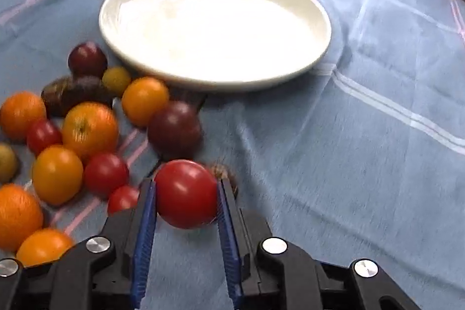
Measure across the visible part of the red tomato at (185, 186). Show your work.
Real span ≈ 2.7 cm
Opposite edges: (183, 159), (190, 229)
Apparent span = sqrt((190 - 183)^2 + (229 - 159)^2) = 70 px
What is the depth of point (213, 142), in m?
0.237
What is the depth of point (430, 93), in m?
0.276
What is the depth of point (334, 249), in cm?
17.4
